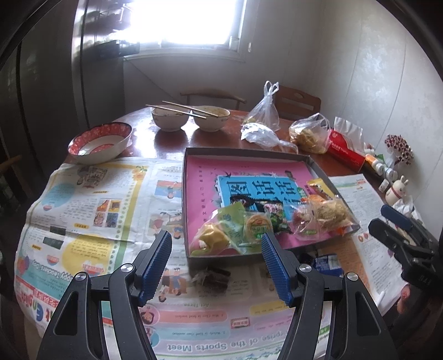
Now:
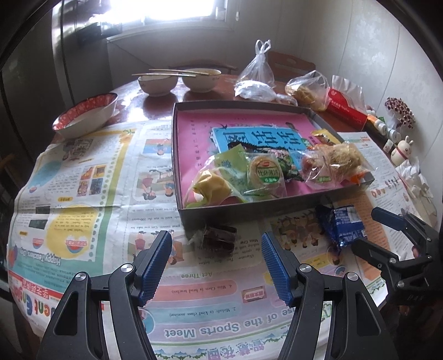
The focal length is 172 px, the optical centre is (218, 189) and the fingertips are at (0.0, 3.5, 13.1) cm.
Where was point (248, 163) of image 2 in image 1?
[245, 221]
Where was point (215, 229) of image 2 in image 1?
[214, 272]
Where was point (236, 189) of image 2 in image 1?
[233, 241]
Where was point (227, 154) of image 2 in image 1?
[229, 208]
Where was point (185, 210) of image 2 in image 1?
[191, 257]
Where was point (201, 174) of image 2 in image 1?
[206, 228]
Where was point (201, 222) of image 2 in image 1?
[203, 265]
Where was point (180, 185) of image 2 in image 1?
[187, 232]
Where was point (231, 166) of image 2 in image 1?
[231, 219]
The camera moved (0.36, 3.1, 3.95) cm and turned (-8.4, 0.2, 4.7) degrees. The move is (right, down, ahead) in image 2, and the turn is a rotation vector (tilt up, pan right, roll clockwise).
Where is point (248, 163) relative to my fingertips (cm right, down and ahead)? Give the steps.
Same point in image 1: (245, 221)
Lens distortion: small
Corrected for the turn = (245, 221) rotated by (8.4, -0.2, -4.7) degrees = (245, 193)
Shift in y = 193 - 163 = 30 px
Pixels from centre = 193 - 189 = 4 px
Depth = (focal length * move down - pixels from centre * move ahead) / shift = (172 * 3.1 - 4 * 3.95) / 30 = (533.2 - 15.8) / 30 = 517.4 / 30 = 17.2 cm
Right of the camera = (x - centre x) * depth / focal length = (248 - 218) * 17.2 / 172 = 3.0 cm
Down from the camera = (y - centre y) * depth / focal length = (163 - 189) * 17.2 / 172 = -2.6 cm
Offset = (right, down, depth) - fingertips = (3.0, -2.6, 17.2) - (0.0, 3.5, 13.1) = (3.0, -6.1, 4.1) cm
Between the fingers? no
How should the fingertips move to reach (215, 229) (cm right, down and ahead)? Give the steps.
Same point in image 1: (214, 272)
Lens distortion: too large to triangulate
Estimated depth ~ 14.4 cm
Right of the camera = (x - centre x) * depth / focal length = (215 - 218) * 14.4 / 172 = -0.3 cm
Down from the camera = (y - centre y) * depth / focal length = (229 - 189) * 14.4 / 172 = 3.3 cm
Offset = (right, down, depth) - fingertips = (-0.3, 3.3, 14.4) - (0.0, 3.5, 13.1) = (-0.3, -0.2, 1.3) cm
Between the fingers? maybe
